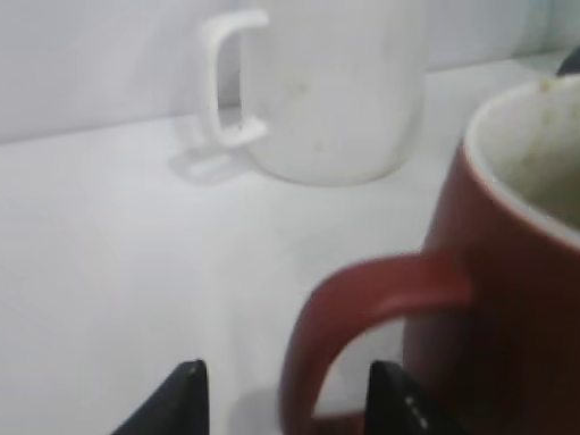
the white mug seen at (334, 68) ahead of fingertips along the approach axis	14 cm
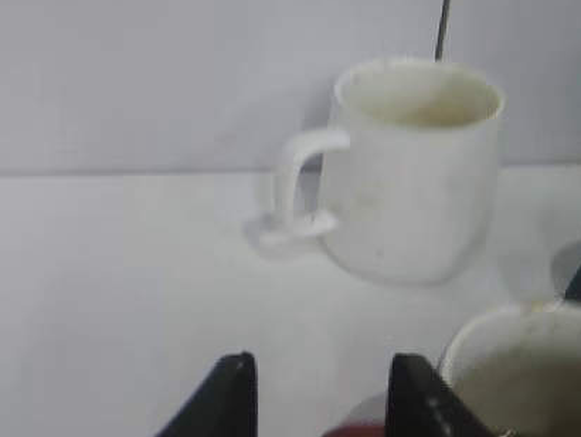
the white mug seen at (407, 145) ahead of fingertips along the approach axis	20 cm
